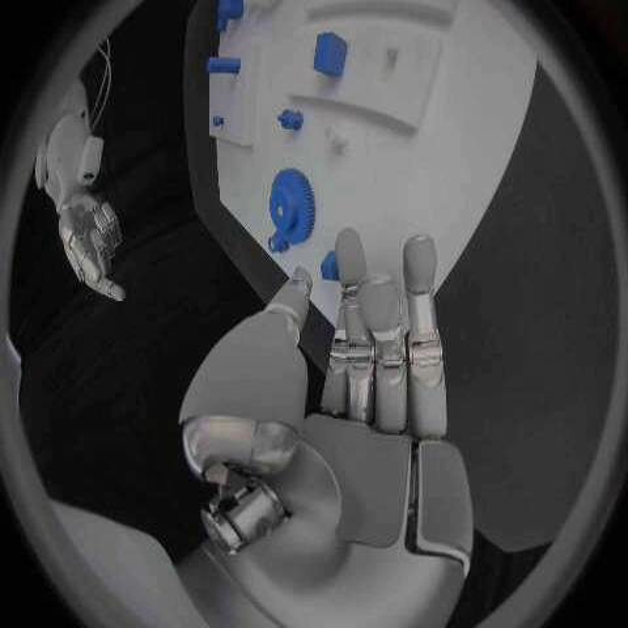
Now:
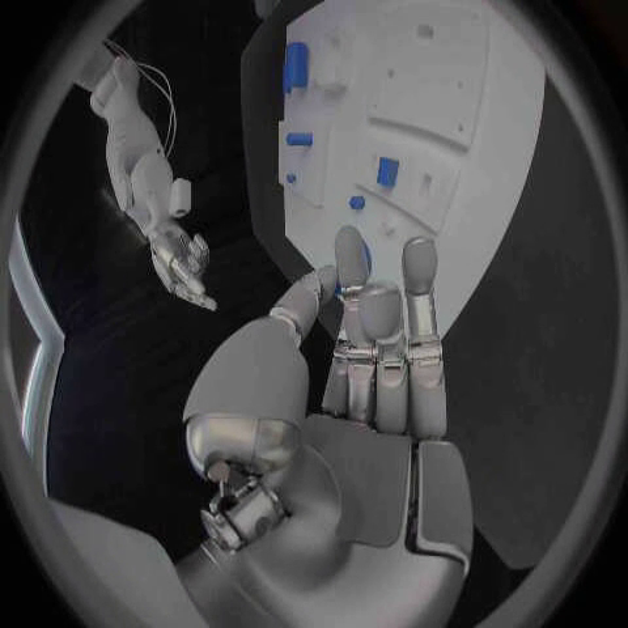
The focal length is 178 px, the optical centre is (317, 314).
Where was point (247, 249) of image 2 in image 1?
[195, 233]
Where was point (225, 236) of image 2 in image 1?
[172, 222]
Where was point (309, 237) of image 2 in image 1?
[242, 193]
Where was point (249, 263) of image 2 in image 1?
[196, 248]
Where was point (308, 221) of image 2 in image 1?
[240, 173]
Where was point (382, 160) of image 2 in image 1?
[321, 37]
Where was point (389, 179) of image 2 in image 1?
[332, 65]
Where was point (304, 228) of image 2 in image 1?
[237, 184]
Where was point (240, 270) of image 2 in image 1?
[186, 256]
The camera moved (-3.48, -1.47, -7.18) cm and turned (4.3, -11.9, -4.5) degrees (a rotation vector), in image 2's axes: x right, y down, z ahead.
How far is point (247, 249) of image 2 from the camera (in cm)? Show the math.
In image 1: (195, 233)
Lens distortion: too large to triangulate
Depth by eye ~ 103.6 cm
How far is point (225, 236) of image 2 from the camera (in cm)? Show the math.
In image 1: (172, 222)
Lens distortion: too large to triangulate
Depth by eye ~ 112.0 cm
